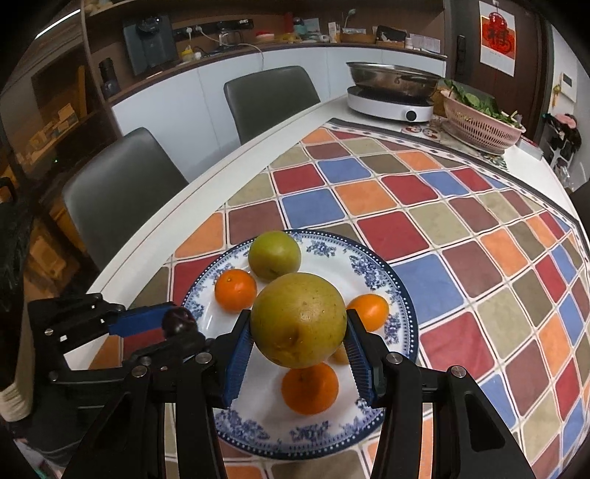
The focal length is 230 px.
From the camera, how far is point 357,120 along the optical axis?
1.584 feet

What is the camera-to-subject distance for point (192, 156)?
0.810 m

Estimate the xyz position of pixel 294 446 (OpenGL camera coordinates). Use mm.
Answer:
(-3, -136, -118)

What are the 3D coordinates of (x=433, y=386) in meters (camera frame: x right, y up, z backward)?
(0.048, -0.047, -0.060)

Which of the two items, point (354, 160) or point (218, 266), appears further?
point (354, 160)

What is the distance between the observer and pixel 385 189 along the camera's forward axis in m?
0.296

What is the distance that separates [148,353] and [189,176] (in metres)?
0.924

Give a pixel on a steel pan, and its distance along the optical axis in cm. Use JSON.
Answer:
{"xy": [395, 79], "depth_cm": 36.7}

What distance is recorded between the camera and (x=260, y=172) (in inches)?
14.03

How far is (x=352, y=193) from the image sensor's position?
296 mm

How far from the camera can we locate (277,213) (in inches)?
11.28

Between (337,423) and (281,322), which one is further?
(337,423)

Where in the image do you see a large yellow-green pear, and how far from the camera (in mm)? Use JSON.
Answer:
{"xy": [299, 321], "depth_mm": 89}

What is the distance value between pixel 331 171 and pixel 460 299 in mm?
256

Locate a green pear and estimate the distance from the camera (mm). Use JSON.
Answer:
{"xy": [275, 255], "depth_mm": 189}

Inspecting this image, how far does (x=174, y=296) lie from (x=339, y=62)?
177.8cm

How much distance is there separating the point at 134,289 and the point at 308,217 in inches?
9.55

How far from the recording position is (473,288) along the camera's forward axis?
0.186 meters

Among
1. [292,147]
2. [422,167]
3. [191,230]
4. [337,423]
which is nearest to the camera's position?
[337,423]

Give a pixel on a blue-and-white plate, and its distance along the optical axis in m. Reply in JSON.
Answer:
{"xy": [398, 295], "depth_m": 0.183}

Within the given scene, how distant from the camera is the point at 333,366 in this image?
0.163 metres

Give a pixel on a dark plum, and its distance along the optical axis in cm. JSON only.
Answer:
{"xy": [180, 320], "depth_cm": 13.6}
